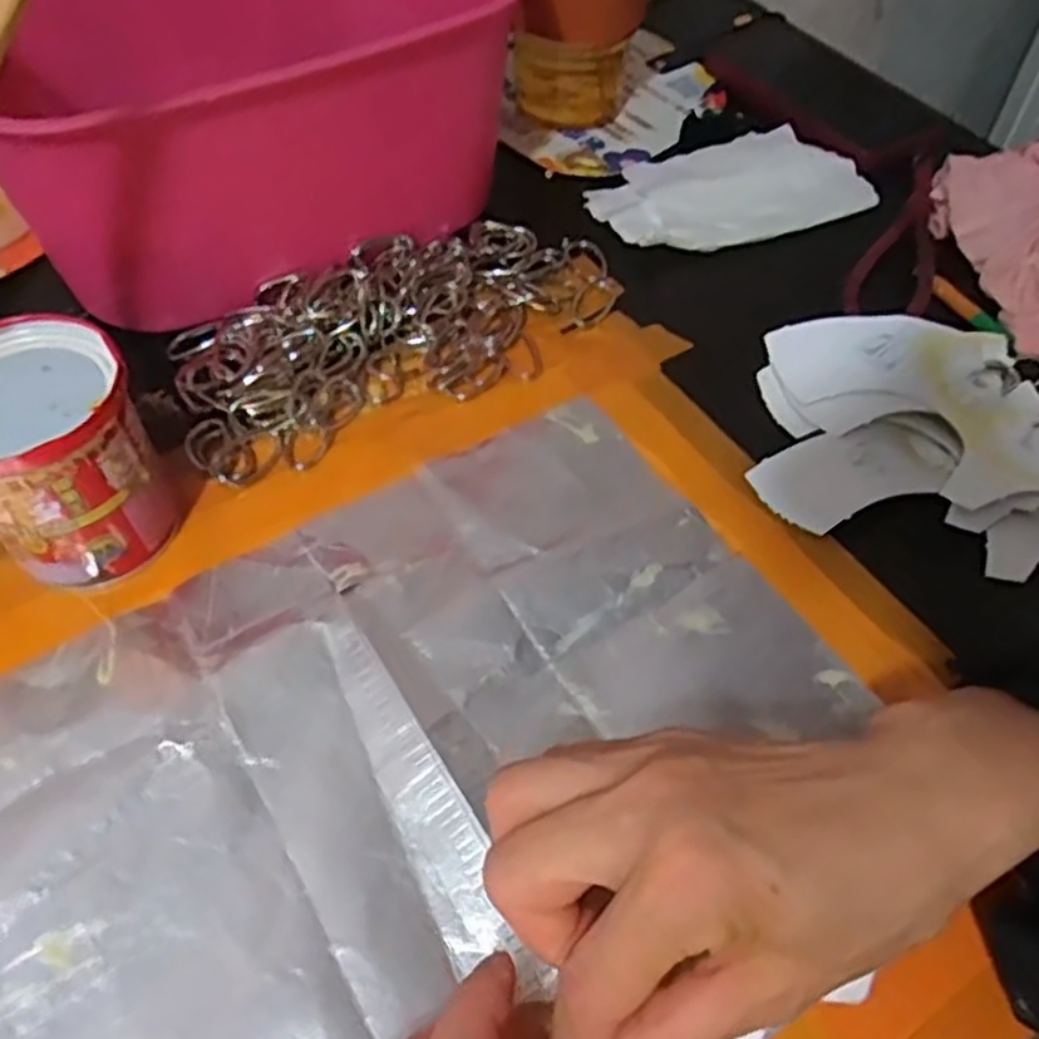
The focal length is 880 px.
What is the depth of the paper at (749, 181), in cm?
48.8
